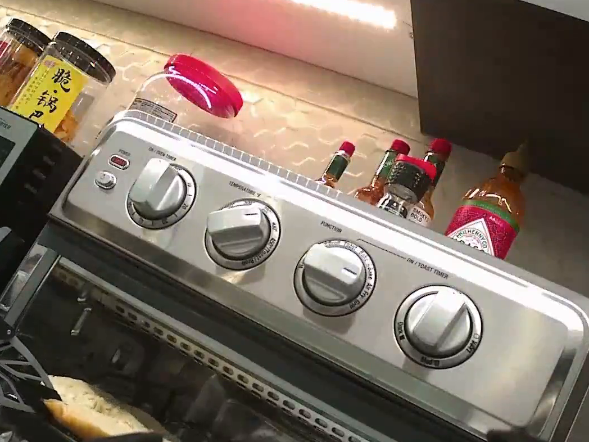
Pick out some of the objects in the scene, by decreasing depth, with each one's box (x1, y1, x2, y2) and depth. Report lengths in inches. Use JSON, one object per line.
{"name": "red plastic lid", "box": [164, 54, 243, 118], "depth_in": 28.7}
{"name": "jar with yellow label", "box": [10, 32, 116, 142], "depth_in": 27.2}

